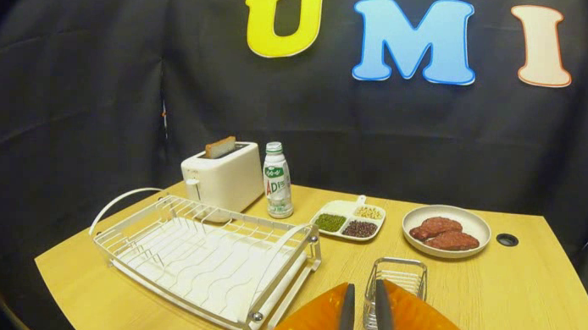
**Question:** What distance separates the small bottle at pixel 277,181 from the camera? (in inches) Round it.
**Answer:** About 23 inches

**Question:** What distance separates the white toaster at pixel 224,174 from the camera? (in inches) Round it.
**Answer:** About 23 inches

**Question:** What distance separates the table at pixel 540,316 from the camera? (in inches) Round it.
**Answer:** About 8 inches

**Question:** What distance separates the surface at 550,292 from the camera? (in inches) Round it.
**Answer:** About 10 inches

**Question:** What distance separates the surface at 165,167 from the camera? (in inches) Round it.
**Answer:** About 42 inches

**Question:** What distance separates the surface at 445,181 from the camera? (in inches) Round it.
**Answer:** About 26 inches

